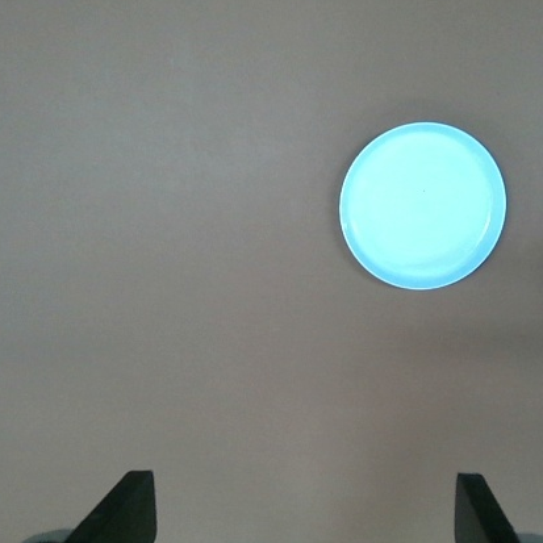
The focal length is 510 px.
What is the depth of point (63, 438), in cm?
68.6
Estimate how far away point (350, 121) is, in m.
0.57
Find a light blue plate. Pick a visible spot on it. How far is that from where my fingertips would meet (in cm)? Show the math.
Where the fingertips would meet: pixel (304, 502), depth ≈ 16.4 cm
Light blue plate: pixel (421, 211), depth ≈ 58.3 cm
Forward = object depth - fingertip depth = 58.3 - 16.4 = 41.9 cm
Right of the fingertips ≈ 10.7 cm
Down from the fingertips ≈ -17.5 cm
Total distance = √(forward² + right² + down²) = √(41.9² + 10.7² + (-17.5)²) = 46.7 cm
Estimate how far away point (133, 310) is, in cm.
63.9
